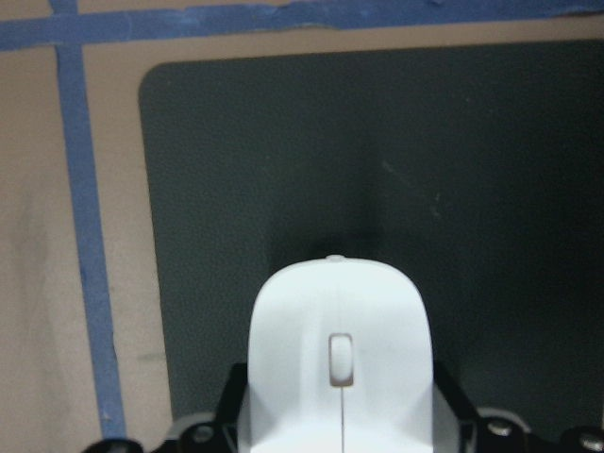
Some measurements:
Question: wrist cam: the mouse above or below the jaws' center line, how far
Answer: Up: 0.024 meters.

